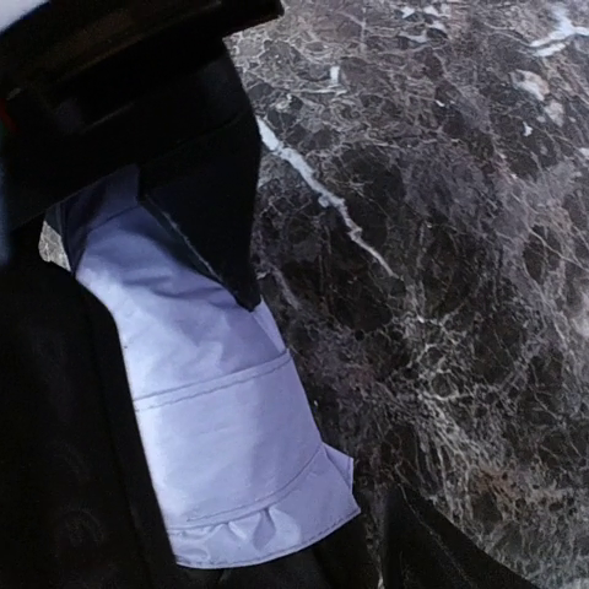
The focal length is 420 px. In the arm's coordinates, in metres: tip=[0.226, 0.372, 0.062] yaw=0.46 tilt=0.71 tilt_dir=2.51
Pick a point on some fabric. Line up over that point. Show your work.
Fabric: pixel (250, 487)
Going straight down, the gripper lands at: (245, 508)
Offset right in the picture ≈ 0.006 m
Offset up in the picture ≈ 0.009 m
Picture right, in the arm's axes = (cos(yaw), sin(yaw)) = (cos(0.46), sin(0.46)) = (0.896, 0.444)
Picture up, in the arm's axes = (-sin(yaw), cos(yaw)) = (-0.444, 0.896)
Move = offset right · picture right + offset up · picture up = 0.006 · (0.896, 0.444) + 0.009 · (-0.444, 0.896) = (0.001, 0.011) m
Target = tip + move = (0.226, 0.372) + (0.001, 0.011) = (0.227, 0.383) m
Length of the move = √(0.001² + 0.011²) = 0.011 m
Lined up before moving (within 0.02 m)? 0.011 < 0.02, so yes
